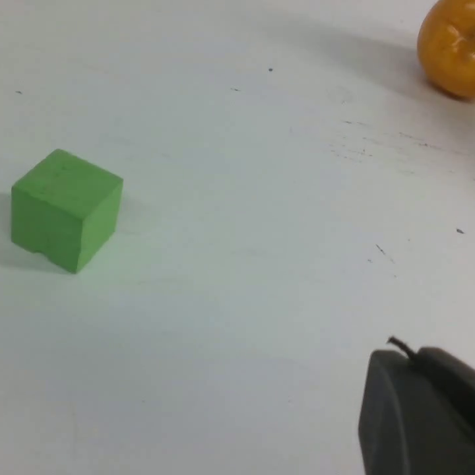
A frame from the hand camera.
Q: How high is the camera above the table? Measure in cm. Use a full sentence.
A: The lens's height over the table is 20.1 centimeters.
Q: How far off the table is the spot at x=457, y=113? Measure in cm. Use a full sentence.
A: Measured up from the table, the spot at x=457, y=113 is at 0.0 centimeters.
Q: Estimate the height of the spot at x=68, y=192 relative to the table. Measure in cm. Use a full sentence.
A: The spot at x=68, y=192 is 3.4 centimeters above the table.
